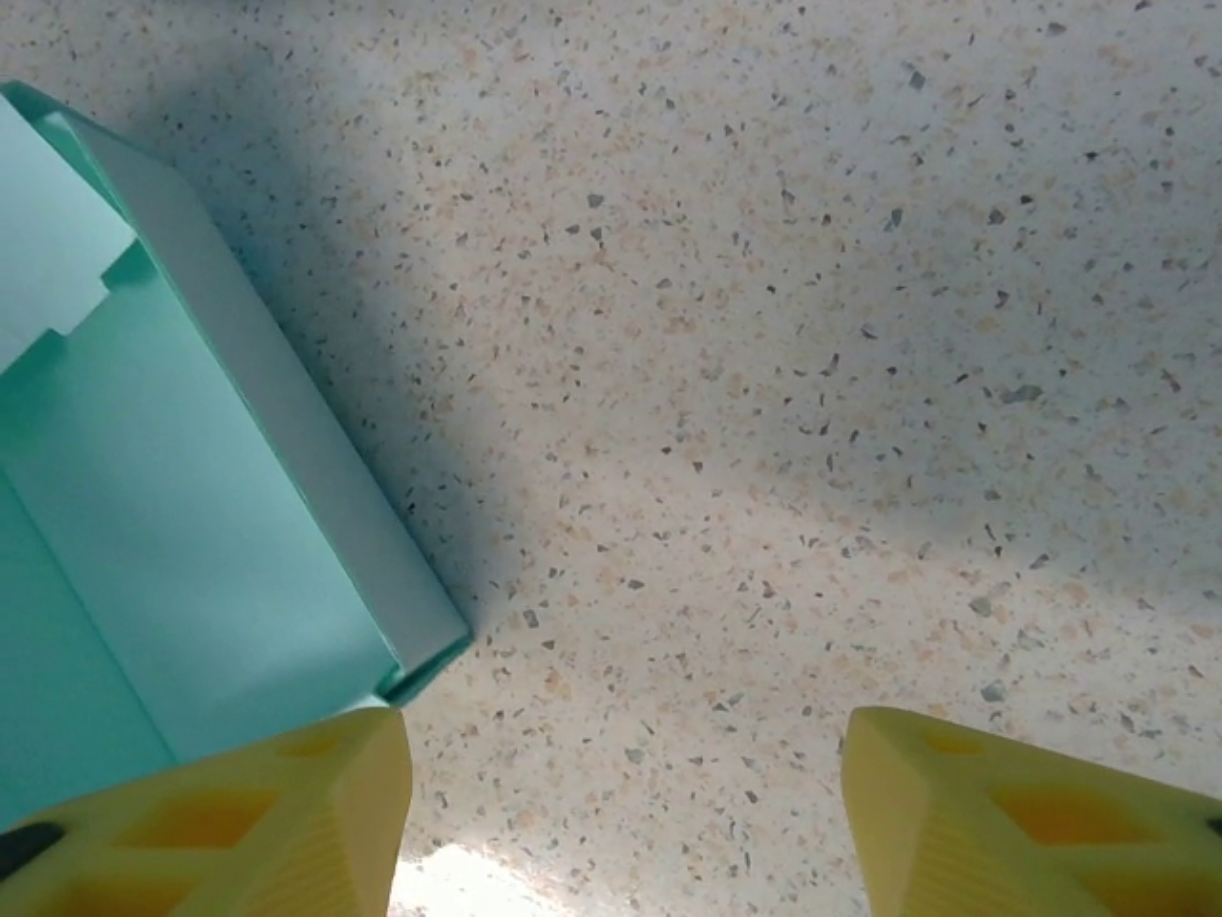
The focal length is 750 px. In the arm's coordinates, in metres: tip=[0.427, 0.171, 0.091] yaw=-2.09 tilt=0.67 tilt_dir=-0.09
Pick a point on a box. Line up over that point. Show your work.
Box: pixel (218, 587)
Going straight down, the gripper lands at: (733, 667)
Offset right in the image ≈ -0.146 m
Offset up in the image ≈ 0.017 m
Image right, in the arm's axes = (cos(yaw), sin(yaw)) = (cos(-2.09), sin(-2.09)) = (-0.496, -0.868)
Image up, in the arm's axes = (-sin(yaw), cos(yaw)) = (0.868, -0.496)
Move = offset right * image right + offset up * image up = -0.146 * (-0.496, -0.868) + 0.017 * (0.868, -0.496) = (0.087, 0.118) m
Goal = tip + move = (0.427, 0.171) + (0.087, 0.118) = (0.514, 0.289) m
Length of the move = sqrt(0.087^2 + 0.118^2) = 0.147 m
Lined up before moving (within 0.02 m)? 0.147 >= 0.02, so no
